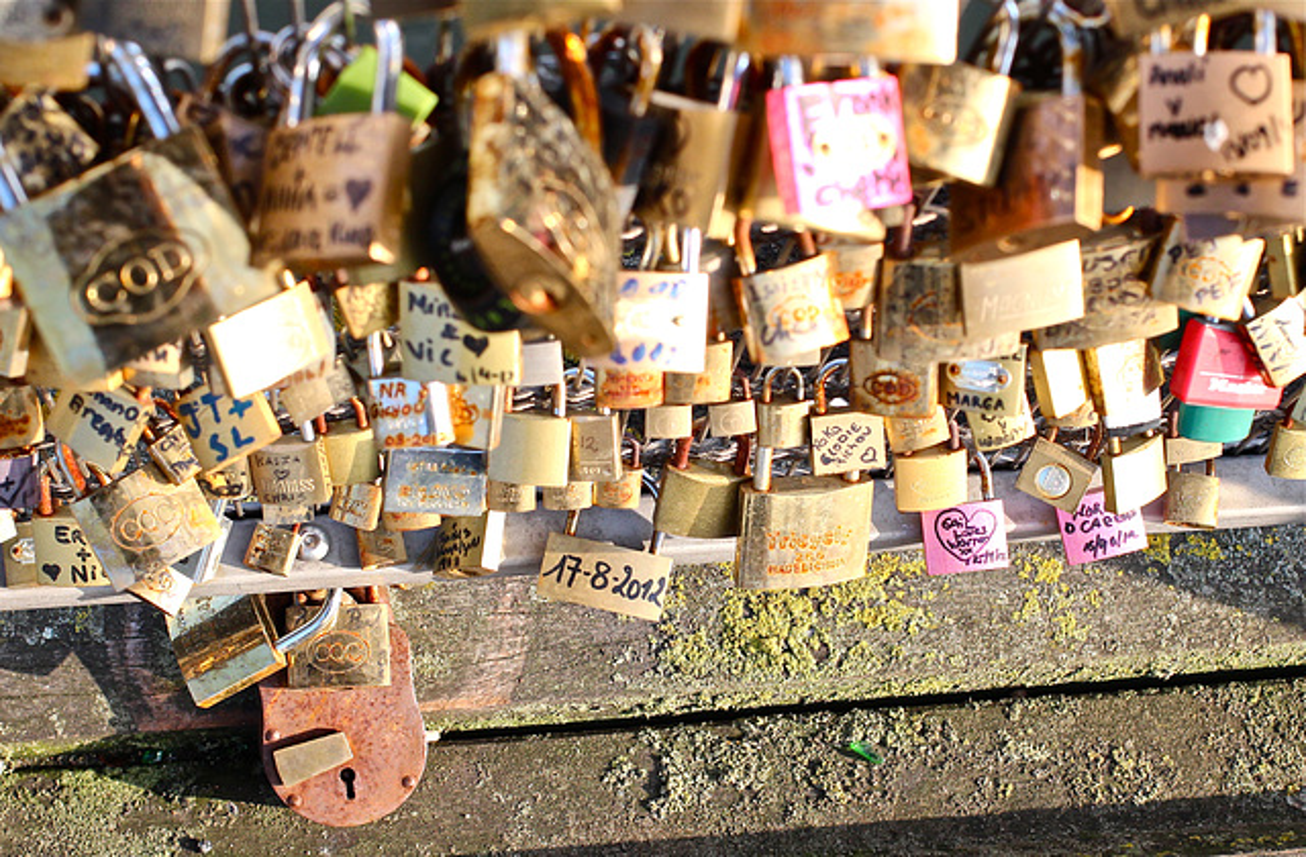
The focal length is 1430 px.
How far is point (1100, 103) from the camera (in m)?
0.367
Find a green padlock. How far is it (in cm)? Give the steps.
Pixel: (364, 84)
Endpoints: (331, 86), (437, 98)
Apparent span = √((437 − 331)² + (98 − 86)²) = 107 px
Real span ≈ 2.6 cm
Depth = focal length × real span / apparent span = 1430 × 2.6 / 107 = 34.7 cm
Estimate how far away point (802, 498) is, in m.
0.510
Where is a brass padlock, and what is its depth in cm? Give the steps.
Pixel: (233, 643)
Endpoints: (178, 660), (335, 613)
Apparent span = √((335 − 178)² + (660 − 613)²) = 164 px
Real span ≈ 6.8 cm
Depth = focal length × real span / apparent span = 1430 × 6.8 / 164 = 59.3 cm
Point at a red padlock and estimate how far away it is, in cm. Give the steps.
Pixel: (1221, 370)
Endpoints: (1182, 343), (1274, 407)
Apparent span = √((1274 − 1182)² + (407 − 343)²) = 112 px
Real span ≈ 3.8 cm
Depth = focal length × real span / apparent span = 1430 × 3.8 / 112 = 48.5 cm
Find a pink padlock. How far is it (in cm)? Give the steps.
Pixel: (837, 143)
Endpoints: (782, 58), (892, 205)
Apparent span = √((892 − 782)² + (205 − 58)²) = 184 px
Real span ≈ 4.5 cm
Depth = focal length × real span / apparent span = 1430 × 4.5 / 184 = 35.0 cm
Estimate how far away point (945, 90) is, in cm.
36.1
